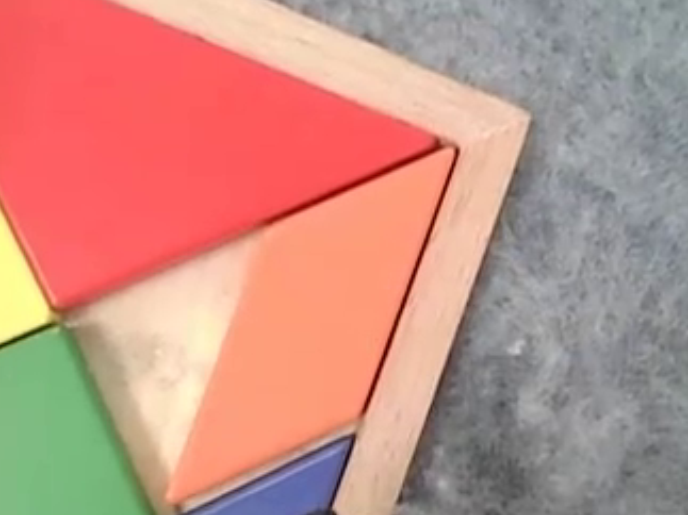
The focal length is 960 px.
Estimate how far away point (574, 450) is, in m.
0.174
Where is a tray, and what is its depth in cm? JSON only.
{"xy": [482, 169], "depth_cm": 16.3}
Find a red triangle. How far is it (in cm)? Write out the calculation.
Pixel: (126, 118)
Edge pixels: (42, 287), (153, 19)
Apparent size = sqrt((153 - 42)**2 + (287 - 19)**2) = 290 px
Physical size ~ 4.6 cm
Distance from the camera = focal length * physical size / apparent size = 960 * 4.6 / 290 = 15.2 cm
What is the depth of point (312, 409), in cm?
15.9
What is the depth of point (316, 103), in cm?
15.8
